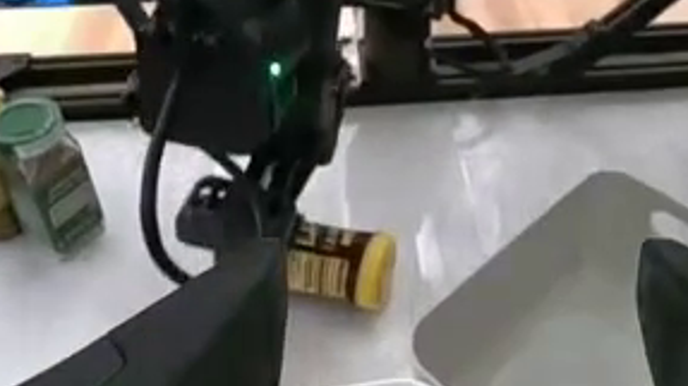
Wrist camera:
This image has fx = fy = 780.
1. How wide is the green-lidded jar near (x=46, y=173), for grasping purposes? Roughly is fine.
5 centimetres
2. How far away does the green-lidded jar near (x=46, y=173) sit from the point where this was shot? Roughly is fine.
49 centimetres
